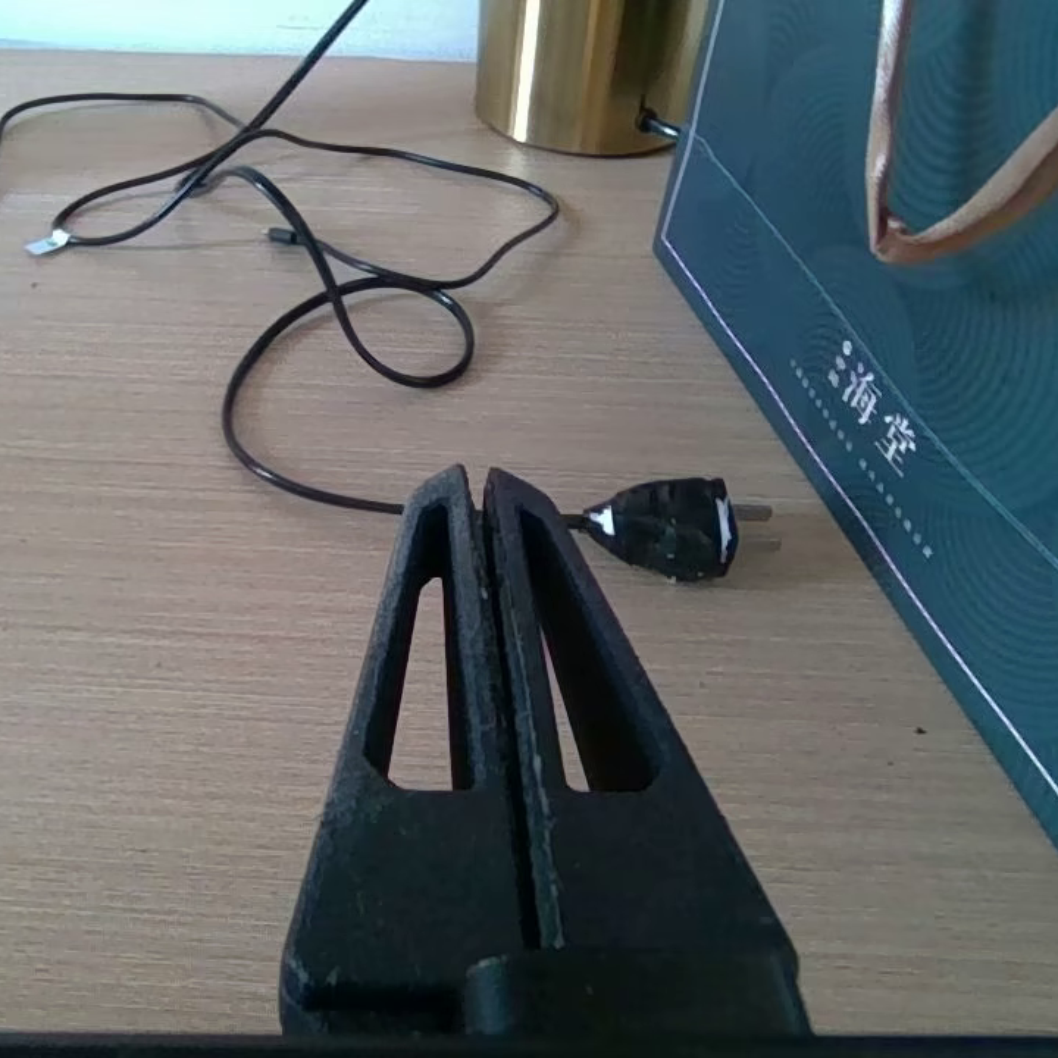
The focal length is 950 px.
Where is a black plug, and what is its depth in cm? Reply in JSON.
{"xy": [681, 526], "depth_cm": 29.1}
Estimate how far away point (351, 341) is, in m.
0.368
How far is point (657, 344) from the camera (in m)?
0.383
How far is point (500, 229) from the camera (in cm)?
43.8
